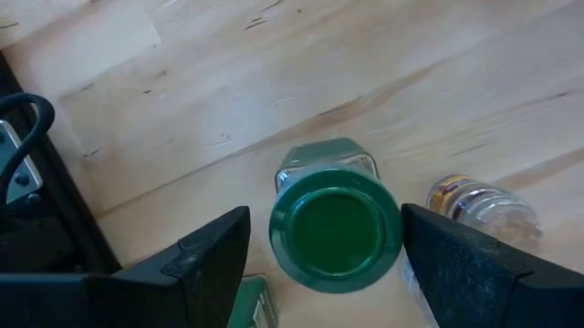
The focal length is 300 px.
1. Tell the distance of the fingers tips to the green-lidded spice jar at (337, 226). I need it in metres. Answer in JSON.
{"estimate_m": 0.016}
